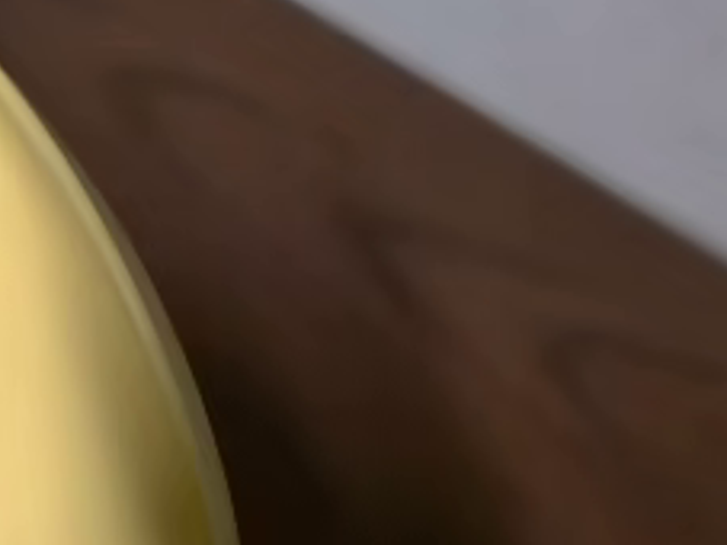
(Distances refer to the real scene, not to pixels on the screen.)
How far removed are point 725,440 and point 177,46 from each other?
10.87 inches

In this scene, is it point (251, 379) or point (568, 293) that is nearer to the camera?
point (251, 379)

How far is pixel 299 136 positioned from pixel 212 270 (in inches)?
3.36

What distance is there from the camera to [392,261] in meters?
0.420

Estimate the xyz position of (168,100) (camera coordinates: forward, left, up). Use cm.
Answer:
(42.5, 8.2, 7.1)

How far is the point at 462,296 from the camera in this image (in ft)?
1.391

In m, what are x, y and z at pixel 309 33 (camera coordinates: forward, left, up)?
(0.482, 0.027, 0.109)

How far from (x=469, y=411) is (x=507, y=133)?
0.154 m

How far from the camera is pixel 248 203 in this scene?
40.9cm

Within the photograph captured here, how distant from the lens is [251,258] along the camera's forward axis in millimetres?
394

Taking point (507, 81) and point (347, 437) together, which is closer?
point (347, 437)

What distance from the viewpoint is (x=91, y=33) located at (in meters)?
0.431

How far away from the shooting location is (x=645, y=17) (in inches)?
17.17

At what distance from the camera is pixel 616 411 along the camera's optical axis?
418 mm

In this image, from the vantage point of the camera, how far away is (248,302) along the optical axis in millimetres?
382

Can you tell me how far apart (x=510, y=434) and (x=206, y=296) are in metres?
0.123

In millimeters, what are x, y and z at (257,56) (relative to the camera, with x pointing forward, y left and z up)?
(461, 48, 96)

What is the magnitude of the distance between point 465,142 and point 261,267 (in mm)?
131

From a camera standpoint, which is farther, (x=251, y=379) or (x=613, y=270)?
(x=613, y=270)

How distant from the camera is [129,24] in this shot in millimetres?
443

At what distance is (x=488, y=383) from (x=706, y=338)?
11.3 centimetres
